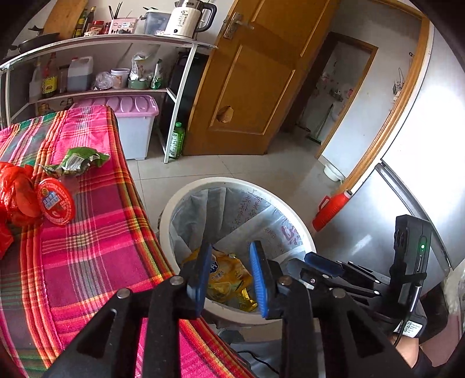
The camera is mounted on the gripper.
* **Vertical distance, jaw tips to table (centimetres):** 3.4
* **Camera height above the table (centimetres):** 14.1
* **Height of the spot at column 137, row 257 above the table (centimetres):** 0.0
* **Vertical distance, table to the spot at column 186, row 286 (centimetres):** 5.8
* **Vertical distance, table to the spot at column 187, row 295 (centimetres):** 5.8
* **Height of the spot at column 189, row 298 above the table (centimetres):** 6.0
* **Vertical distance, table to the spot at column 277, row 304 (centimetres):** 7.4
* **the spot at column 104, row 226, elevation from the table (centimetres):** 0.0
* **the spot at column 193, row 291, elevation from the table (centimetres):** 6.1
